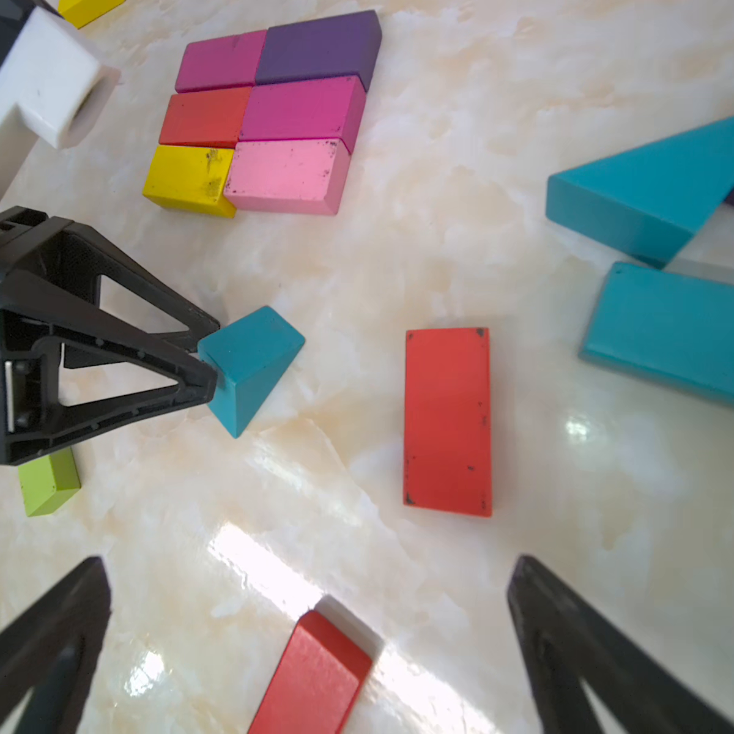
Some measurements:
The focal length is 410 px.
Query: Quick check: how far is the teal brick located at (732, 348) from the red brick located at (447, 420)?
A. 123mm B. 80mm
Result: B
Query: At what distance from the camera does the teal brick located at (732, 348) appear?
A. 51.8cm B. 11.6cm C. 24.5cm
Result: B
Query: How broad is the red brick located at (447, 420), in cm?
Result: 2.9cm.
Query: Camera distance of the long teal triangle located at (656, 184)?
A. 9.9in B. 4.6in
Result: B
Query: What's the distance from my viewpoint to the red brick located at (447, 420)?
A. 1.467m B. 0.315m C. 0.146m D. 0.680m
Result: C
